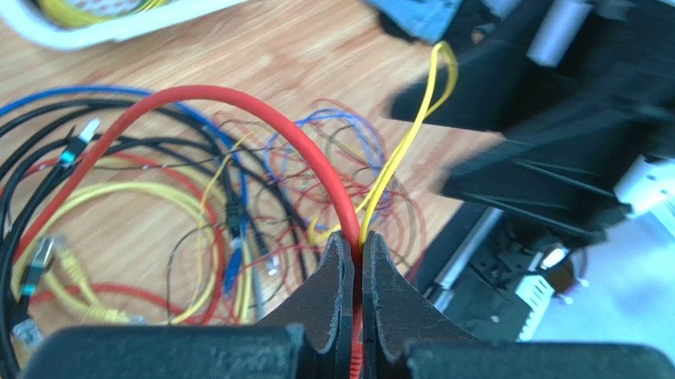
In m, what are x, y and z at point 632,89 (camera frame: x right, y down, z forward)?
(0.121, -0.041, 0.175)

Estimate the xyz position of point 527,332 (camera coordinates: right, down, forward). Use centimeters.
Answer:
(23.0, 17.3, 52.7)

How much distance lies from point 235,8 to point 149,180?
0.808 ft

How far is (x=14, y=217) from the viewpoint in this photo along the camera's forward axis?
0.38 m

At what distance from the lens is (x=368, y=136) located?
0.55 m

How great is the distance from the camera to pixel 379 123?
56.6cm

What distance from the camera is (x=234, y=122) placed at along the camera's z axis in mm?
491

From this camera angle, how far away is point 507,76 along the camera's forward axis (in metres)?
0.25

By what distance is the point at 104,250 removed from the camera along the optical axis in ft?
1.31

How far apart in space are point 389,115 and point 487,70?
2.34 inches

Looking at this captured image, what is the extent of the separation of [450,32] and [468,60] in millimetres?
471

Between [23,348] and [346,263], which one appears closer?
[346,263]

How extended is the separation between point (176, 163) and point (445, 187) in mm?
329

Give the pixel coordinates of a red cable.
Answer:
(228, 95)

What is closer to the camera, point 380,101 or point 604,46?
point 604,46

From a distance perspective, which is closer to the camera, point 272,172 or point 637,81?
point 637,81

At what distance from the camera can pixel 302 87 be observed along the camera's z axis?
0.54 meters

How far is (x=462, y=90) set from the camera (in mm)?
246

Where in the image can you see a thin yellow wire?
(411, 133)
